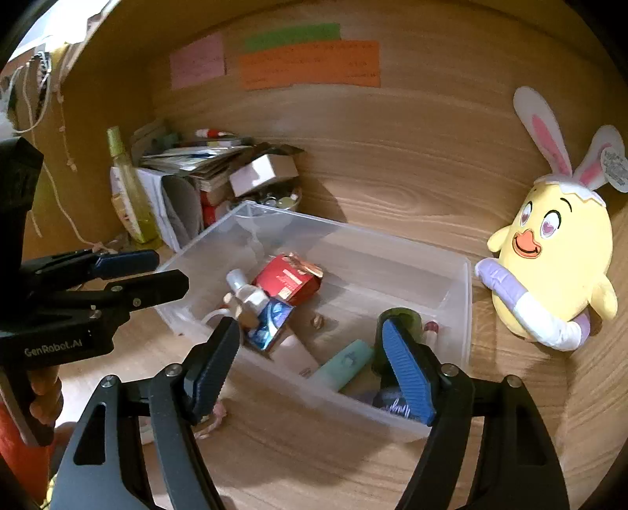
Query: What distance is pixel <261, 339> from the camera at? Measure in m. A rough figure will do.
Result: Roughly 0.21 m
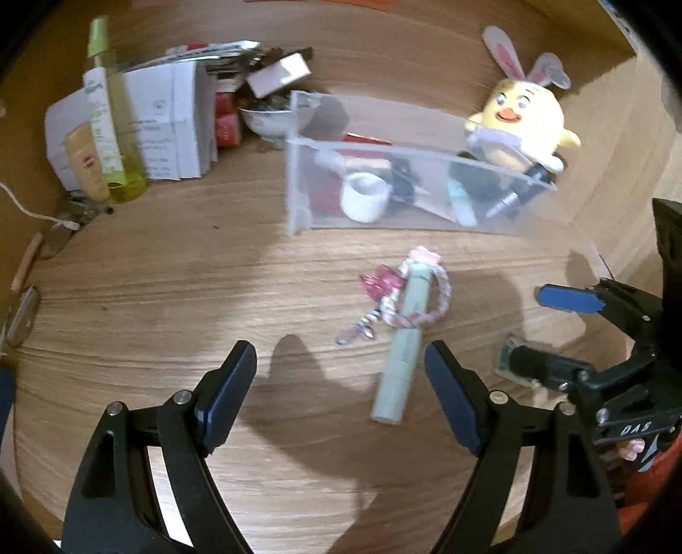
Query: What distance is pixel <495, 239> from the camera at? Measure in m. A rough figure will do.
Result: Roughly 0.23 m
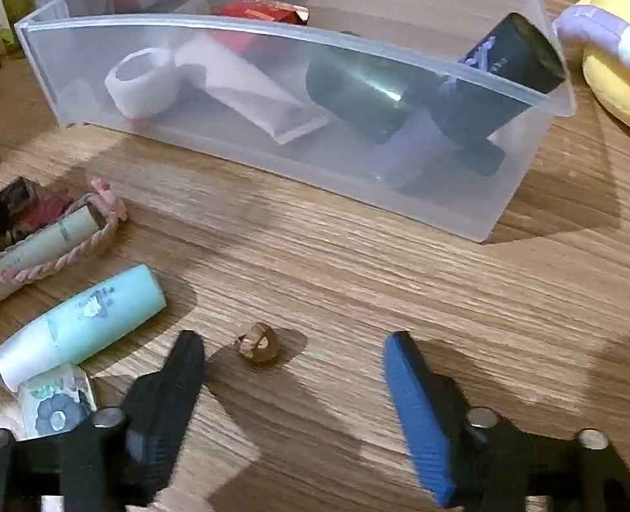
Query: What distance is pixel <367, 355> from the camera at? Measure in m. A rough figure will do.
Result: Roughly 0.13 m
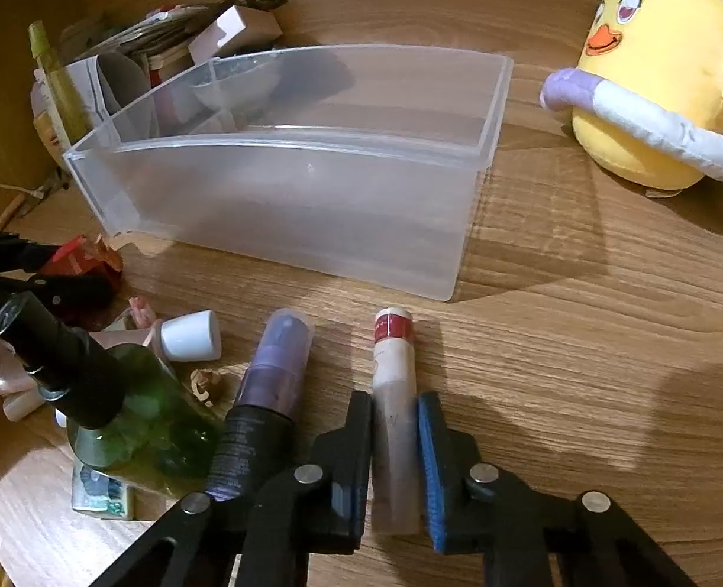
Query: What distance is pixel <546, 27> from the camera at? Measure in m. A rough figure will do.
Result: Roughly 0.24 m
